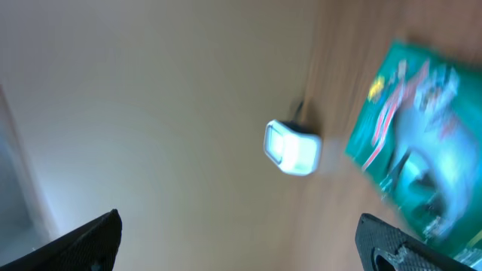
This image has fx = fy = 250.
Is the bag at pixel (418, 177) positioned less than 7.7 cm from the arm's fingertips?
nope
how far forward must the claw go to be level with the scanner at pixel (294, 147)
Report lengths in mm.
379 mm
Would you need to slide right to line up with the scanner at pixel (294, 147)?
yep
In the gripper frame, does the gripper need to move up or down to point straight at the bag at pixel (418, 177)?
down
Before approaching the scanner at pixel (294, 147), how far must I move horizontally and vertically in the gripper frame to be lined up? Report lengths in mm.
112 mm right, 162 mm down
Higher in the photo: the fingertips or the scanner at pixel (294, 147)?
the scanner at pixel (294, 147)
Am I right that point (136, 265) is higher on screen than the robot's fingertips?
nope
